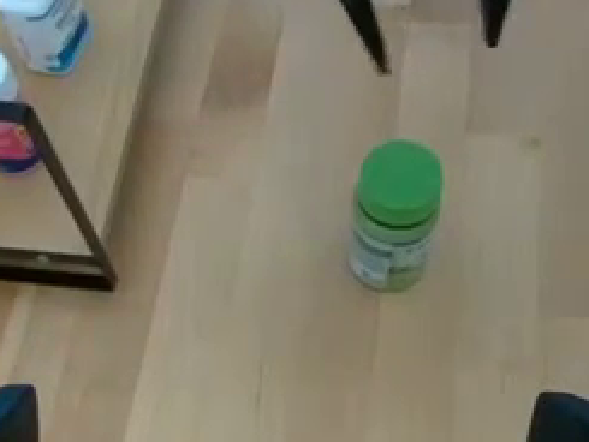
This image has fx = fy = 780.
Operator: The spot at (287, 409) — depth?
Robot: 455 millimeters
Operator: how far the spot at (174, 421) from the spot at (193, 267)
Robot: 104 millimeters
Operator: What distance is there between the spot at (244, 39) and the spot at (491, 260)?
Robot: 252 millimeters
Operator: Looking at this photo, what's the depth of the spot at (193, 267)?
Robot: 505 millimeters
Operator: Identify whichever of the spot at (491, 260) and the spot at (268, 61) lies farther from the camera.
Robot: The spot at (268, 61)
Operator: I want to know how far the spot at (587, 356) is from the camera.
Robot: 470 millimeters
